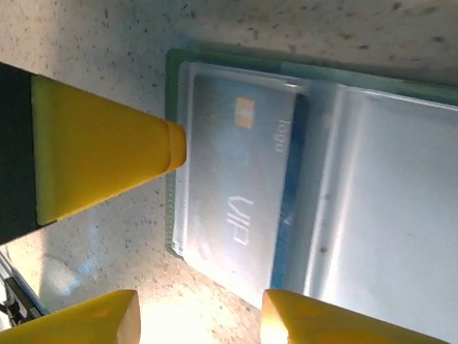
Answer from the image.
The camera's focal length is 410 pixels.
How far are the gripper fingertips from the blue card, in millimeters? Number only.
74
